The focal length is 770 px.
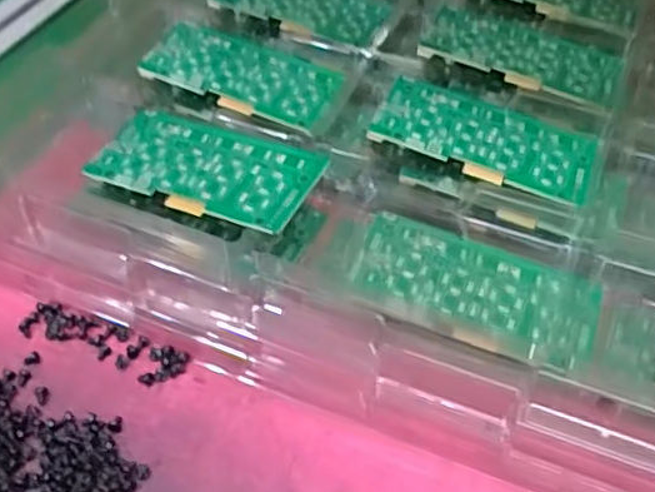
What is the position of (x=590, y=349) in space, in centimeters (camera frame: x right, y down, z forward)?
(9.8, 3.9, 29.5)

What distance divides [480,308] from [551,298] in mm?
30

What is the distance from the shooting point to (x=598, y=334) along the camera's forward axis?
301 millimetres

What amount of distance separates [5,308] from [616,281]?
9.90 inches

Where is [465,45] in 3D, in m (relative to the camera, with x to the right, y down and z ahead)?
(0.068, -0.098, 0.386)

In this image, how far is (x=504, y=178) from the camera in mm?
329

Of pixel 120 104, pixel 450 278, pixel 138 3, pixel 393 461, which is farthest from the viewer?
pixel 138 3

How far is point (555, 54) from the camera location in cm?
39.2

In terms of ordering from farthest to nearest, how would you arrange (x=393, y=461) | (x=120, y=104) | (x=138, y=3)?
1. (x=138, y=3)
2. (x=120, y=104)
3. (x=393, y=461)

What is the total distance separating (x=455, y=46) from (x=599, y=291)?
0.471 ft

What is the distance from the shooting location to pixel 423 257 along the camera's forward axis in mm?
315

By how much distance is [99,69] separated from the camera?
14.93 inches

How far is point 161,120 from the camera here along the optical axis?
341 millimetres

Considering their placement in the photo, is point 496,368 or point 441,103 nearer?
point 496,368

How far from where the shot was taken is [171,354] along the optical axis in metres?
0.305

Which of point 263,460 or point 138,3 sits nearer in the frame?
point 263,460

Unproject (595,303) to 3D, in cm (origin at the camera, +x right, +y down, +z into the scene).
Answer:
(10.5, 2.3, 30.9)

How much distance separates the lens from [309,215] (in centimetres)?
33.3

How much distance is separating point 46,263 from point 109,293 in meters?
0.032

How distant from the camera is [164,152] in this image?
32.4cm

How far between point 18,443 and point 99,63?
194mm

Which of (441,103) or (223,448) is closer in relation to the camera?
(223,448)

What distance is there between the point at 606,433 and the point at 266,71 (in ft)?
0.727
